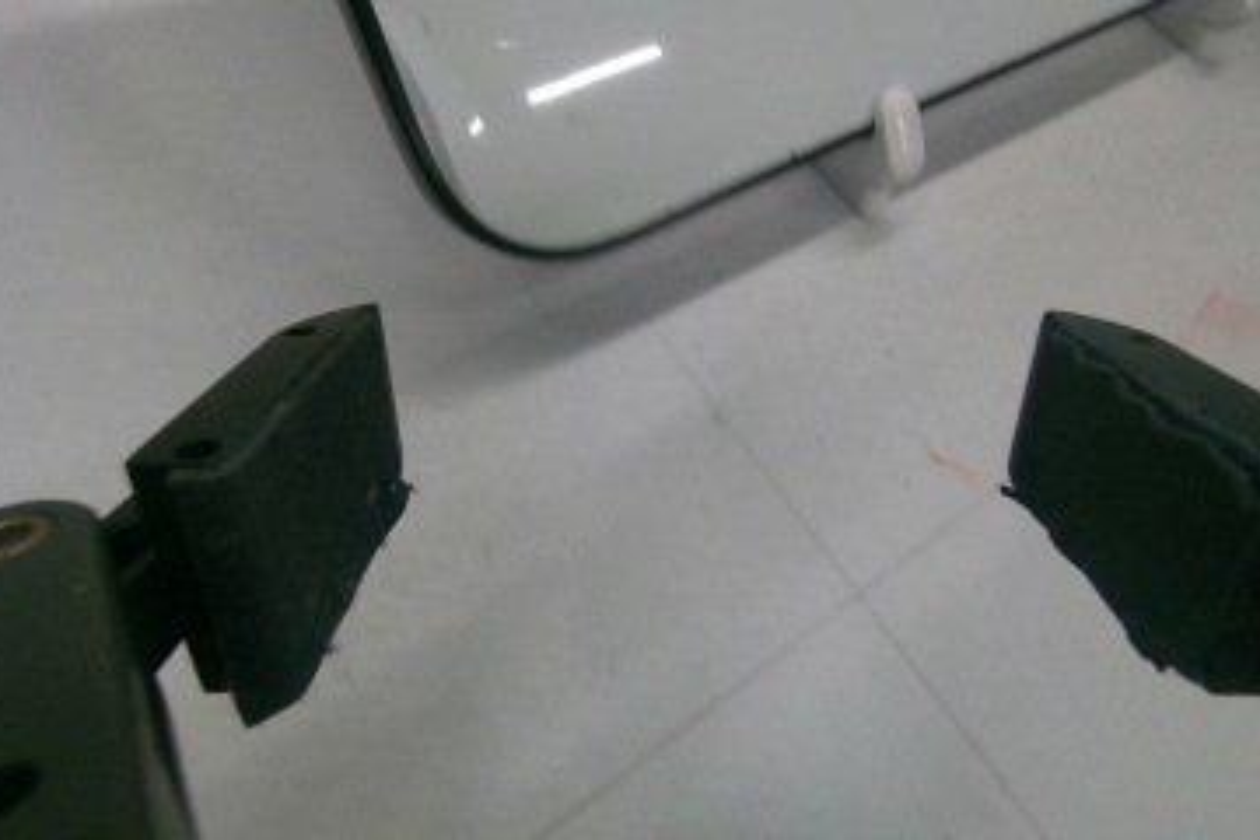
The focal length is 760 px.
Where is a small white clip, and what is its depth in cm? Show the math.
Position in the image: (876, 166)
Edge pixels: (842, 195), (919, 118)
Span in the image = √((919 − 842)² + (195 − 118)²) = 109 px
True span ≈ 2.8 cm
Depth = focal length × true span / span in the image = 760 × 2.8 / 109 = 19.5 cm
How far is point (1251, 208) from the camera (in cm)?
24.2
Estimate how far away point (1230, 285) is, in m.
0.224
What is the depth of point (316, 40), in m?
0.211
